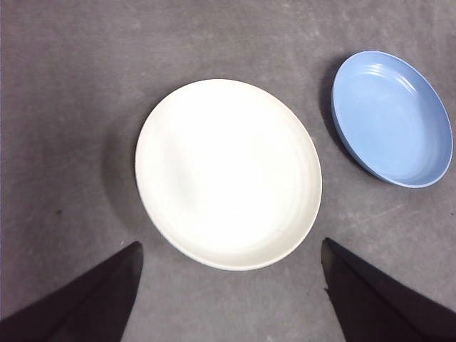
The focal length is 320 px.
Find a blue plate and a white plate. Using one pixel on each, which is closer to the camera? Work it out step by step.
Blue plate: pixel (392, 117), depth: about 46.8 cm
White plate: pixel (229, 174), depth: about 35.0 cm
Comparison: 35.0 < 46.8
Closer: white plate
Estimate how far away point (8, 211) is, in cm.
27.5
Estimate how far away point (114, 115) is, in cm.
33.2
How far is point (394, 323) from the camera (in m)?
0.076
